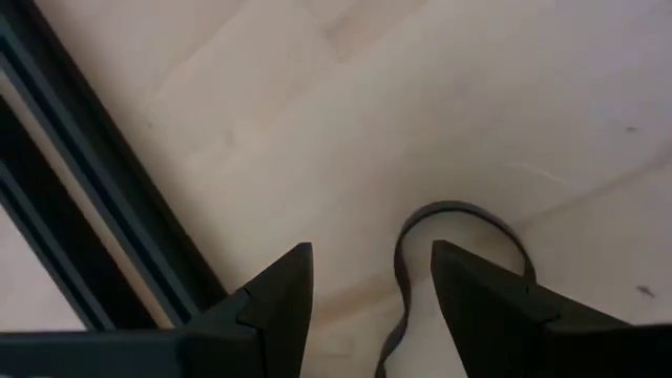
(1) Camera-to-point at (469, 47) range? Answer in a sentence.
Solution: The point at (469, 47) has a depth from the camera of 12.3 centimetres.
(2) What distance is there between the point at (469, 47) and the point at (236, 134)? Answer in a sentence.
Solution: The direct distance between the point at (469, 47) and the point at (236, 134) works out to 10.2 centimetres.
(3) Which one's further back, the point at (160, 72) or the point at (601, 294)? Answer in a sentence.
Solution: Comparing the point at (601, 294) and the point at (160, 72), the more distant object is the point at (160, 72).
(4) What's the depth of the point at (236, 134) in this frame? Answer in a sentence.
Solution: Relative to the camera, the point at (236, 134) sits at a depth of 15.3 centimetres.
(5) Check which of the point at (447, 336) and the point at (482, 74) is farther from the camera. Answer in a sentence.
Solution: When the point at (447, 336) and the point at (482, 74) are compared by camera distance, the farther is the point at (447, 336).
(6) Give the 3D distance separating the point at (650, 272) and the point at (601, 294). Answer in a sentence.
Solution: The point at (650, 272) and the point at (601, 294) sit about 1.8 centimetres from each other.
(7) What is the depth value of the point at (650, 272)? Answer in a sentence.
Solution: Relative to the camera, the point at (650, 272) sits at a depth of 12.4 centimetres.
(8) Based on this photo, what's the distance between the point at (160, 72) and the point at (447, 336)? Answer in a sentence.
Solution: In the real scene, the point at (160, 72) and the point at (447, 336) are separated by 17.6 centimetres, point to point.
